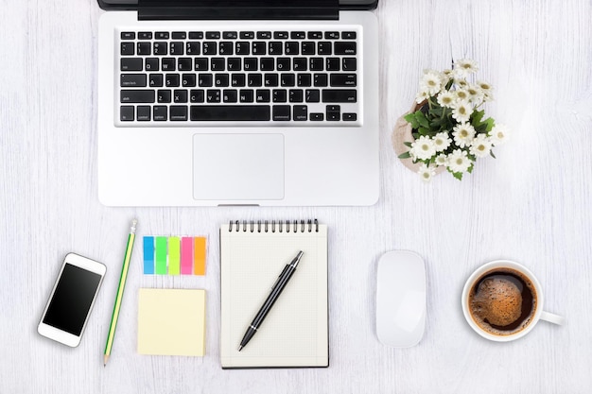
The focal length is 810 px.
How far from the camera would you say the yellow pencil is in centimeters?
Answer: 94.4 cm.
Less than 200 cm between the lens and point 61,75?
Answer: Yes.
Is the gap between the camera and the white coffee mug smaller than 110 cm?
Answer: Yes.
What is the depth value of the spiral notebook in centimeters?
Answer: 94.7 cm.
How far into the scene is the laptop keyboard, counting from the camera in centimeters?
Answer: 93.3 cm.
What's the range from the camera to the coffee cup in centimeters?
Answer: 92.5 cm.
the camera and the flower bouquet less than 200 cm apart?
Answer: Yes.
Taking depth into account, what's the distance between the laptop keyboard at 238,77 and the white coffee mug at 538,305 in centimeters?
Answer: 42.7 cm.
